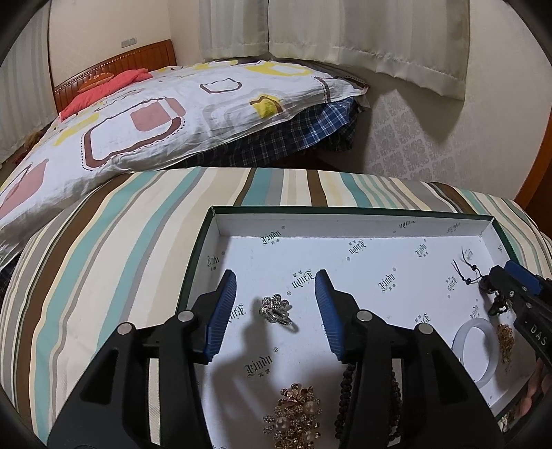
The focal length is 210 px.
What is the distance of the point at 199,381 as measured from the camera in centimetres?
10.6

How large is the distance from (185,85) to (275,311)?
2.249 ft

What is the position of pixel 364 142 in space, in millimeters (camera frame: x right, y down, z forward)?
(388, -353, 833)

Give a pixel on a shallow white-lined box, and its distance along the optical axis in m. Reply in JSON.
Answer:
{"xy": [345, 221], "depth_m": 0.176}

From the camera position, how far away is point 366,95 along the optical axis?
0.684 meters

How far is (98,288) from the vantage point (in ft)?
0.476

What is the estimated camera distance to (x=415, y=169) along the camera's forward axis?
706 millimetres

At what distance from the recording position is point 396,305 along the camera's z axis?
142 mm

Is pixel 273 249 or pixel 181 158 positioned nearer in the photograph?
pixel 273 249

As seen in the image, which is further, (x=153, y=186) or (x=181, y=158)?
(x=181, y=158)

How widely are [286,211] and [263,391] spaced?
0.445 feet

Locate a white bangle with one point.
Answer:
(478, 352)

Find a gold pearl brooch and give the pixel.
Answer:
[297, 418]

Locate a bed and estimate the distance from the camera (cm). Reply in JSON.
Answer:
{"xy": [155, 114], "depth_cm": 40.4}

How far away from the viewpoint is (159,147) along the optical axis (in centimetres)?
36.1

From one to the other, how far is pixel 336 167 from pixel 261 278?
3.269 feet

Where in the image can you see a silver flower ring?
(276, 309)

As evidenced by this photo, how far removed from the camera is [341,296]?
92mm

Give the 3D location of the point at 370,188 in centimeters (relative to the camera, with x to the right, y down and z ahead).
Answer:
(12.8, -4.8, 26.9)

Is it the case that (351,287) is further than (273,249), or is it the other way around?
(273,249)

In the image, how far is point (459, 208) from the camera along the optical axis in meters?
0.224

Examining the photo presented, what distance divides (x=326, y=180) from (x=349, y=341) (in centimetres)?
24.2
